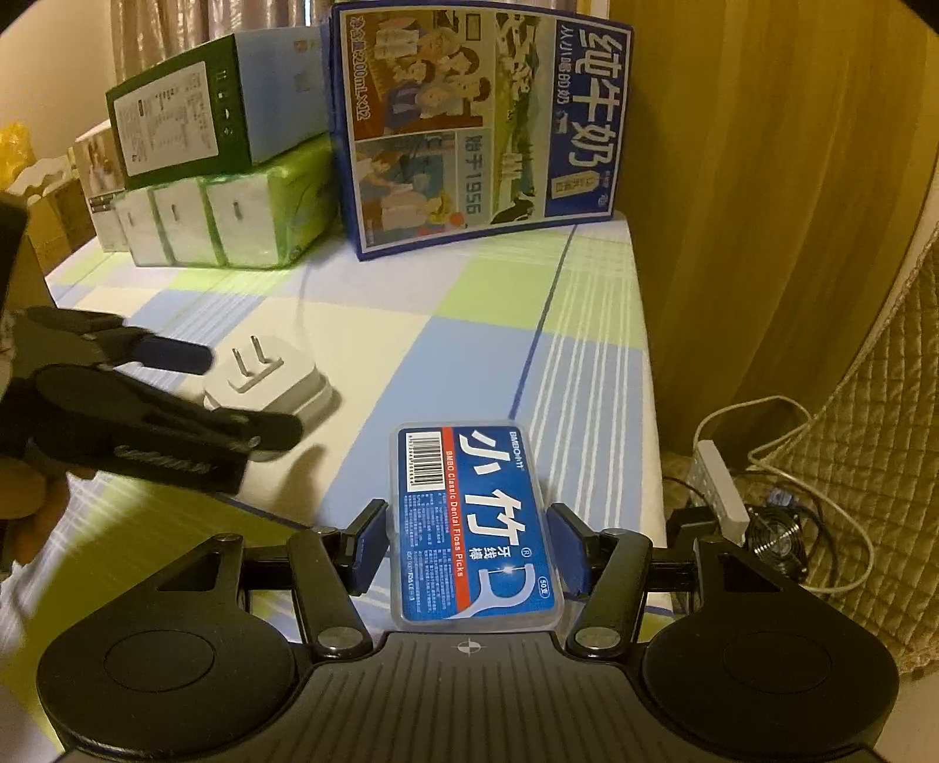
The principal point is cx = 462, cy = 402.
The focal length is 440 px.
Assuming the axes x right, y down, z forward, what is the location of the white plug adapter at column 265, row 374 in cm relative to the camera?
[-10.9, -1.7, 22.0]
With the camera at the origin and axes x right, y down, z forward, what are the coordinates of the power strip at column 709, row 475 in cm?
[31.4, 9.0, 50.7]
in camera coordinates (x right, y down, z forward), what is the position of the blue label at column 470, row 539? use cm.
[0.1, 3.9, 12.6]
